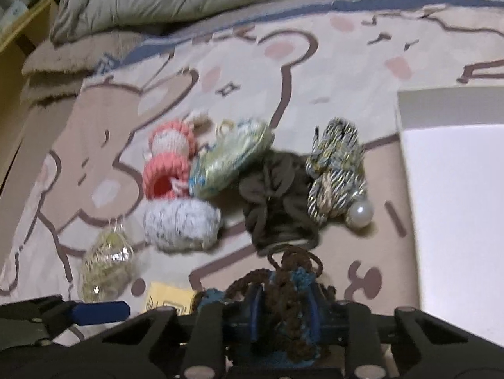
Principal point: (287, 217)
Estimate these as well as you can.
Q1. Report x, y, z in millimetres for the pearl, relative to the camera, with axes x right, y down, z forward.
A1. [53, -3, 209]

